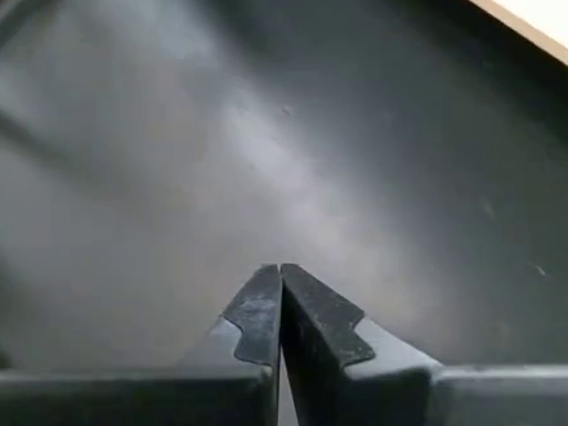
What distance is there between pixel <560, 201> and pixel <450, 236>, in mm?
54 mm
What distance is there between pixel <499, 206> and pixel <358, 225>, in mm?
74 mm
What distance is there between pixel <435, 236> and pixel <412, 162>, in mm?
46 mm
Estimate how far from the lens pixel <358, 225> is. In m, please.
0.256 m
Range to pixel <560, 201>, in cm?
22.4 cm
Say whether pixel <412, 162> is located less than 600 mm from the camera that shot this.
yes
